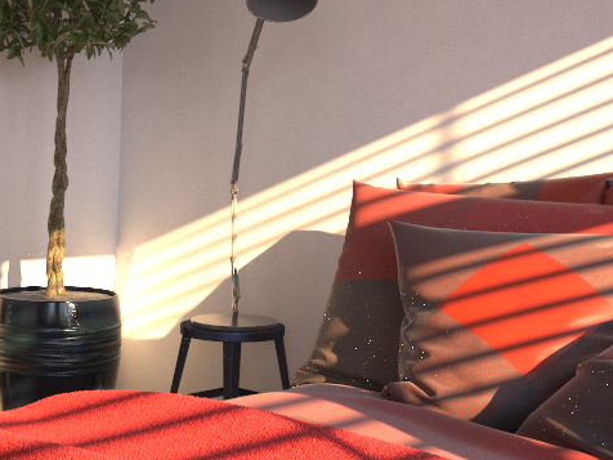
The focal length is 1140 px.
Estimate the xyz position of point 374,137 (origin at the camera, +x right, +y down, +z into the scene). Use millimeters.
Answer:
(216, -296, 3621)

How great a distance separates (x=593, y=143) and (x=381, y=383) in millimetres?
999

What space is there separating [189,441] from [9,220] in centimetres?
251

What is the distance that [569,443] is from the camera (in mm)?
2069

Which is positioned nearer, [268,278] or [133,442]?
[133,442]

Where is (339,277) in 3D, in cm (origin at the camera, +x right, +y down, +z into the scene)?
(8, 12, 286)

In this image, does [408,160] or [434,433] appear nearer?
[434,433]

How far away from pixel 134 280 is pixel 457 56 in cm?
164

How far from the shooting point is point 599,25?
3108 millimetres

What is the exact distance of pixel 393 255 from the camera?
2768 millimetres

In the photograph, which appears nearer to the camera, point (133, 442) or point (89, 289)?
point (133, 442)

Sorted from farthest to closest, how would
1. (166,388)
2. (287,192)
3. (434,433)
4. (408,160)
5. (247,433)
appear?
1. (166,388)
2. (287,192)
3. (408,160)
4. (434,433)
5. (247,433)

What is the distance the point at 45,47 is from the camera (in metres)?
3.58

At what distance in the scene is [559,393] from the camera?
2142 mm

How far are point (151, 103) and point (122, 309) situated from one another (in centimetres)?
81

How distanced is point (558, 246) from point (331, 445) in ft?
3.56

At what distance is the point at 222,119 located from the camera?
4056 millimetres

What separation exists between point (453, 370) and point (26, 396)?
5.75ft

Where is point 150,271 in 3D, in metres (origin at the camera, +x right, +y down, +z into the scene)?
(-0.59, 0.15, 4.32)

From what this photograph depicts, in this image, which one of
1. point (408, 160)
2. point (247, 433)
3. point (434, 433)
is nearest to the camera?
point (247, 433)

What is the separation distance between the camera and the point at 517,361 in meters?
2.31

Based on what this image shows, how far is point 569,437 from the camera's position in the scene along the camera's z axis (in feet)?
6.68

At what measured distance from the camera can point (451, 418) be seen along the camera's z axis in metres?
2.19
